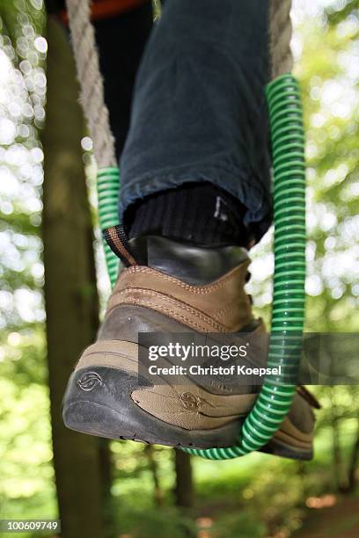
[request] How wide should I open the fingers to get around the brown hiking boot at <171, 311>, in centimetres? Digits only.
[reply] 11.9
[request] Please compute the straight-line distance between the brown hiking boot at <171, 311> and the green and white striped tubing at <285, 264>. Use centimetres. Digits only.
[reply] 7.7
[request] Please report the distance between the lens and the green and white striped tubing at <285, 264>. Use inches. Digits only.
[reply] 18.8
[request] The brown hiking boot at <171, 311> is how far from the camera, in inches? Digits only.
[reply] 18.0
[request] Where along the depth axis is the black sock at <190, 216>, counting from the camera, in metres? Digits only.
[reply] 0.506
